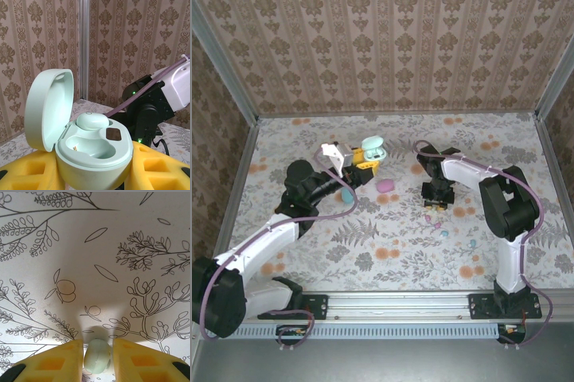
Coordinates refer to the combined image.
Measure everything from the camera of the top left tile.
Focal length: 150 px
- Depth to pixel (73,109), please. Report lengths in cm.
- 77.3 centimetres.
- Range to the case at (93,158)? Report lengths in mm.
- 69 millimetres.
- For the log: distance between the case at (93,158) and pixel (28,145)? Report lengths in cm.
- 52.6 centimetres.
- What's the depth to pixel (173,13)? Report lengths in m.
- 0.602 metres.
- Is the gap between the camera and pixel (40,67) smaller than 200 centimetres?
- Yep.
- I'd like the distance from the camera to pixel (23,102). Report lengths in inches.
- 23.7 inches.
